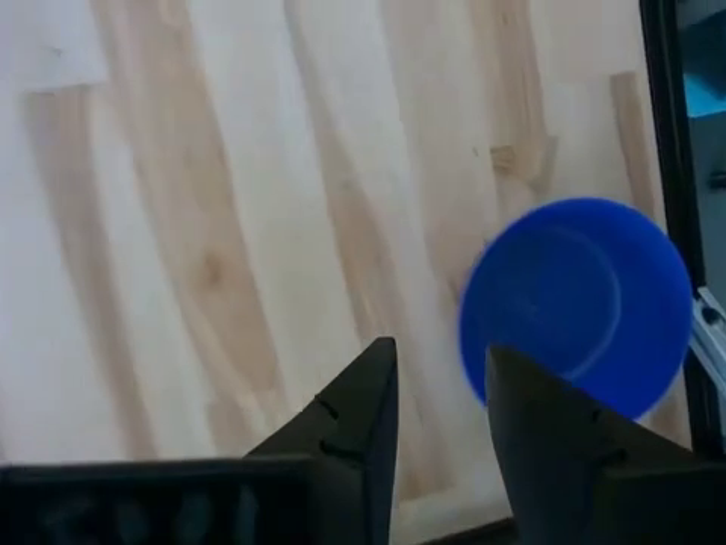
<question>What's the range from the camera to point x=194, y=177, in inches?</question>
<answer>Approximately 9.8 inches</answer>
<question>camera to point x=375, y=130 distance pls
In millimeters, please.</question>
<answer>Approximately 252 millimeters</answer>
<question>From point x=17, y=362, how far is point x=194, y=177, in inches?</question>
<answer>Approximately 5.0 inches</answer>
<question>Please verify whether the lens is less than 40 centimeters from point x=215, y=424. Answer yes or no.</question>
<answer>Yes</answer>
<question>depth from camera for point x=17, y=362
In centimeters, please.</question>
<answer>Approximately 25.6 centimeters</answer>
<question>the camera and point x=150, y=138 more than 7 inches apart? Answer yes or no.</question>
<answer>Yes</answer>
